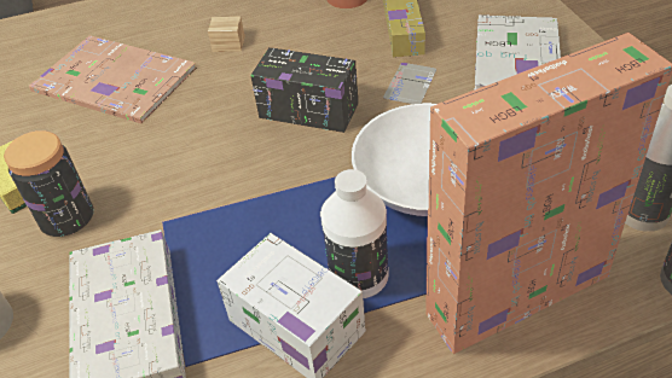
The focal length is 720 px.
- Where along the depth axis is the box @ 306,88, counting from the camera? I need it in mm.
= 924
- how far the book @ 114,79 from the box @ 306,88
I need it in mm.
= 315
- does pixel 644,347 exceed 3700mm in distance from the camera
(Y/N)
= N
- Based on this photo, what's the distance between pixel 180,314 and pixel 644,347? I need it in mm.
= 1161
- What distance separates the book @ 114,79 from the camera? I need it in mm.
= 1061
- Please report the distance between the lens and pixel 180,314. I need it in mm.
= 778
